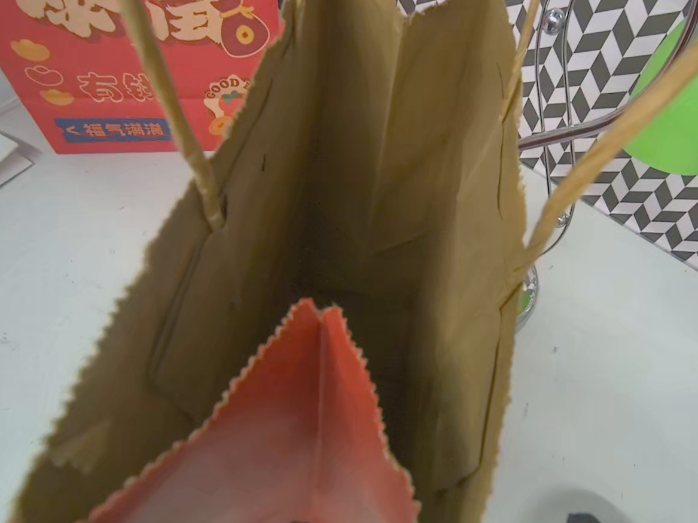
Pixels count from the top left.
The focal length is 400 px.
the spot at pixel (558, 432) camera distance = 13.9 inches
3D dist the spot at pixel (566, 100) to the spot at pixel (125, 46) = 17.2 inches
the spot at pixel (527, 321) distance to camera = 16.4 inches
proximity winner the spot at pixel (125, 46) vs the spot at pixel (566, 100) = The spot at pixel (125, 46)
